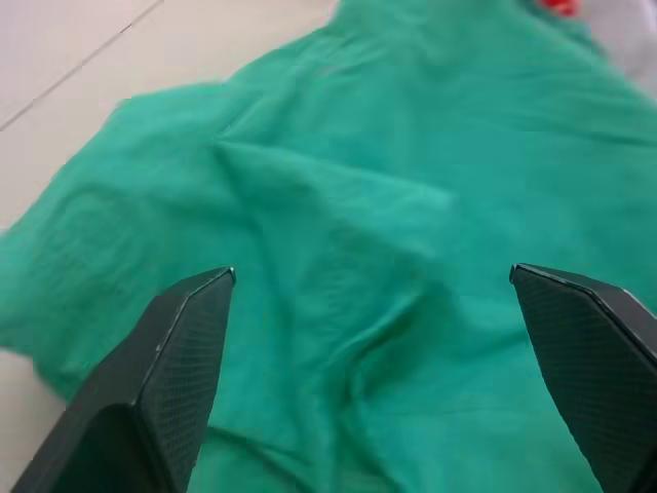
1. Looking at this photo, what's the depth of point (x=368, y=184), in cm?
About 12.9 cm.
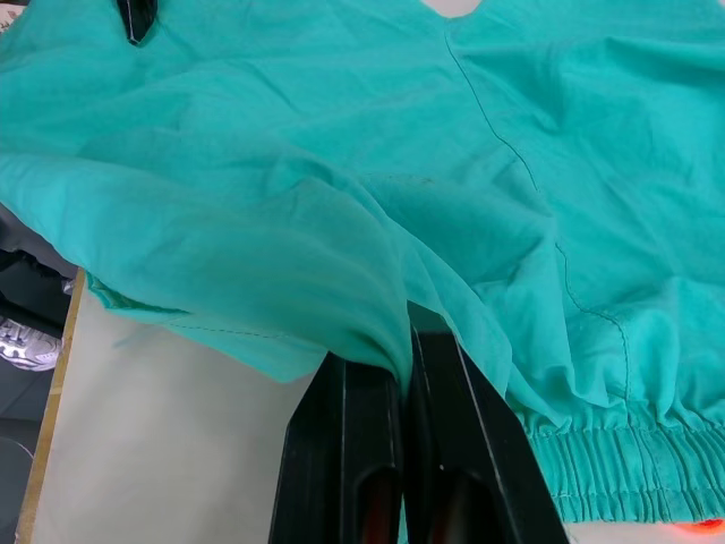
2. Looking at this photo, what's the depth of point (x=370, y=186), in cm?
About 18.1 cm.
